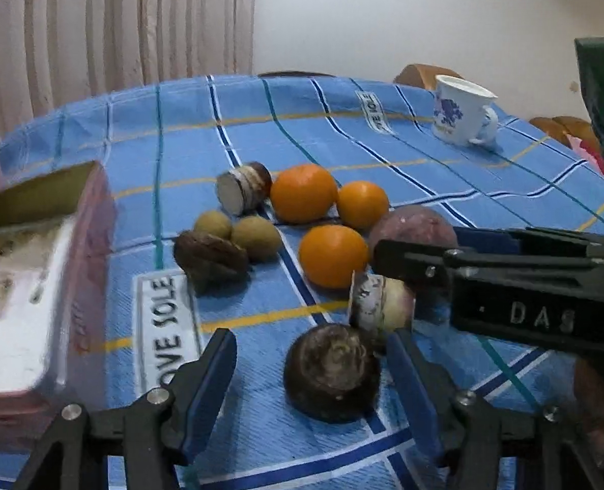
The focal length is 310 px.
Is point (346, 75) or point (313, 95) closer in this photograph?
point (313, 95)

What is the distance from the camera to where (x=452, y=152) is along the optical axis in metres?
0.386

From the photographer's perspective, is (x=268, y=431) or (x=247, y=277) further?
(x=247, y=277)

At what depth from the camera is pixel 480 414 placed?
0.059 metres

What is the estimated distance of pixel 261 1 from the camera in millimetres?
1977

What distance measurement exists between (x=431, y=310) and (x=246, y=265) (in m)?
0.106

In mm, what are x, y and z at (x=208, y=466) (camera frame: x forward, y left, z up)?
(92, 36, -83)

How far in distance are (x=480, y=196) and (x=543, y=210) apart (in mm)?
94

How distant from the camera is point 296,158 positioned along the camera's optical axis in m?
0.316

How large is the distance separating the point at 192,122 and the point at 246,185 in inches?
9.24

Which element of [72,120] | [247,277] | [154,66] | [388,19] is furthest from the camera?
[388,19]

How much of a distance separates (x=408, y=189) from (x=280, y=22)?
8.385ft

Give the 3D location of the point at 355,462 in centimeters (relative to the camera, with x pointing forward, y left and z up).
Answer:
(9.7, -2.0, -8.3)

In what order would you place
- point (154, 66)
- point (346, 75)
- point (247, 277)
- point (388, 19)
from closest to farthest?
point (247, 277) < point (154, 66) < point (388, 19) < point (346, 75)

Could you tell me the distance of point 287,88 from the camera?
1.356ft

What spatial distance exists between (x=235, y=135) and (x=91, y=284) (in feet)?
0.896

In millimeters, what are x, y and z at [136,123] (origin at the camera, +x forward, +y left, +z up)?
(361, 226, 166)

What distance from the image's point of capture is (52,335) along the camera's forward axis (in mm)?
84

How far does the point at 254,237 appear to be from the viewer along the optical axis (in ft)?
0.587

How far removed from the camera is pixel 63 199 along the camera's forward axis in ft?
0.676

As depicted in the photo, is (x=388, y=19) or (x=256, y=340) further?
(x=388, y=19)

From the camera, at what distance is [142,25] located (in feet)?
3.466

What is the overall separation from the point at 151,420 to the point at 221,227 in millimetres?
134
